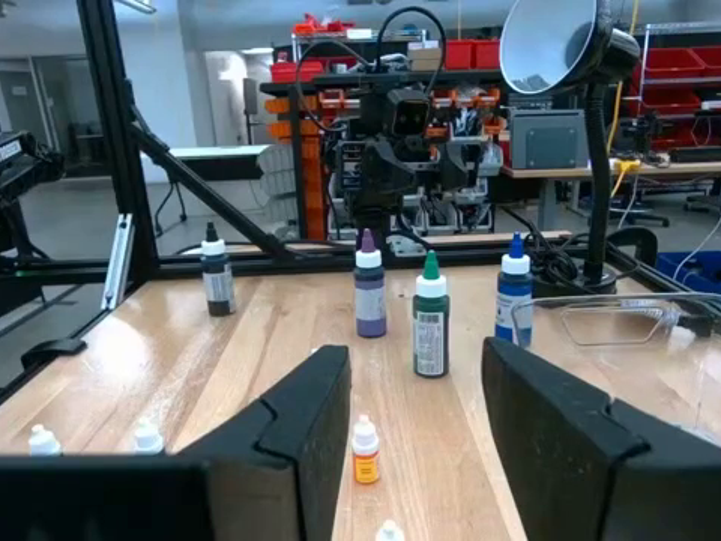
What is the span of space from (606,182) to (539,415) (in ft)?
1.922

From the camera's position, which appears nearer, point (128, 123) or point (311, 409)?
point (311, 409)

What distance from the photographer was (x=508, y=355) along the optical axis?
0.093 m

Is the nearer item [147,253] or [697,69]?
[147,253]

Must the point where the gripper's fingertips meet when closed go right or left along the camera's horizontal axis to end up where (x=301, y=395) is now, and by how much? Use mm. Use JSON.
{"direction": "left", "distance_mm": 22}

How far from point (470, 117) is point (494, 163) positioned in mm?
237

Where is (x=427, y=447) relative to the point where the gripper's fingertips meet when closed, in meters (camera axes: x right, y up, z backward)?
(0.036, -0.109, -0.242)

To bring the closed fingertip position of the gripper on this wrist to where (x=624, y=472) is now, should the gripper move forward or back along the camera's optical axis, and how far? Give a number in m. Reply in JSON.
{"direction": "back", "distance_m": 0.052}

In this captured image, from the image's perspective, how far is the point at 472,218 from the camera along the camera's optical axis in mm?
2359

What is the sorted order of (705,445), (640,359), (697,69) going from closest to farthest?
(705,445)
(640,359)
(697,69)

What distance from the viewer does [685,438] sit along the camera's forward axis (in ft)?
0.204

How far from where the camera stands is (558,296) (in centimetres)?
59.7

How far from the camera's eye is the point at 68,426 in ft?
1.299

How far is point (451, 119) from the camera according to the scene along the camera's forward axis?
89.99 inches

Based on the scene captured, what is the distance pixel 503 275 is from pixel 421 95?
9.55 inches

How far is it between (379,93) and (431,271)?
280 mm

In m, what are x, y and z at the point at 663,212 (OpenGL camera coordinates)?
(2.196, 0.421, -3.470)

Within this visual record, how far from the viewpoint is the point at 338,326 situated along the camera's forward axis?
0.577 metres

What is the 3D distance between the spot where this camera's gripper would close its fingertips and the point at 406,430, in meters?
0.283

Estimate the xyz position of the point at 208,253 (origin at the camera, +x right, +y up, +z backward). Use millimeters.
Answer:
(-190, 22, -612)

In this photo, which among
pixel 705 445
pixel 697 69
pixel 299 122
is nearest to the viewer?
pixel 705 445

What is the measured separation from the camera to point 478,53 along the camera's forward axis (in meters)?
2.273

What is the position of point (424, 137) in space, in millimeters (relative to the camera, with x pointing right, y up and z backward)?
(81, 169, -619)

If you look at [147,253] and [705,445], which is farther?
[147,253]

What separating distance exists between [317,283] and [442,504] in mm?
456

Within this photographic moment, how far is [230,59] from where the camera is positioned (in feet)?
13.287

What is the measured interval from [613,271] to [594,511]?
683 millimetres
